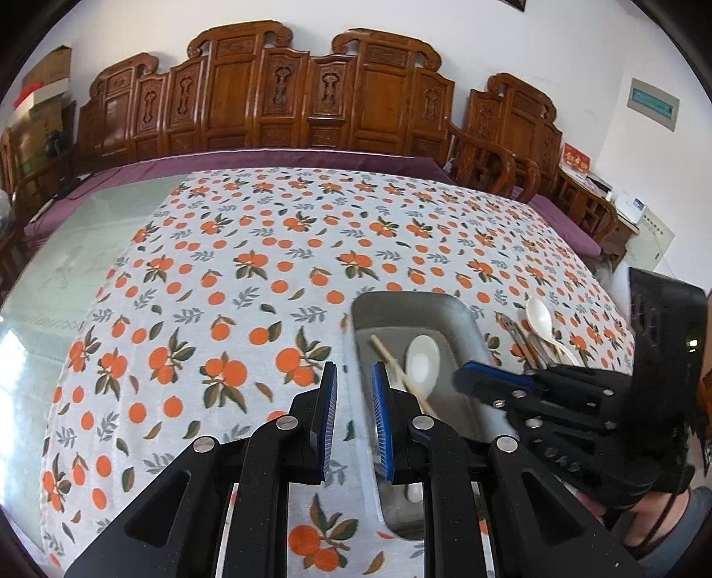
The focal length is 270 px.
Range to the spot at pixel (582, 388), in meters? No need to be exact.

0.12 m.

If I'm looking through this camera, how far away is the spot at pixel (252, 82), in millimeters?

875 mm.

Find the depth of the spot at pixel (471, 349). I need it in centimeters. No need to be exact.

25 cm.

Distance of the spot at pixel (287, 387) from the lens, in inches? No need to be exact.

9 in.

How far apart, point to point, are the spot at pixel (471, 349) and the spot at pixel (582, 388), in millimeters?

132 mm.

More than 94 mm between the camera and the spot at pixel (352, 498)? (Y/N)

Y.

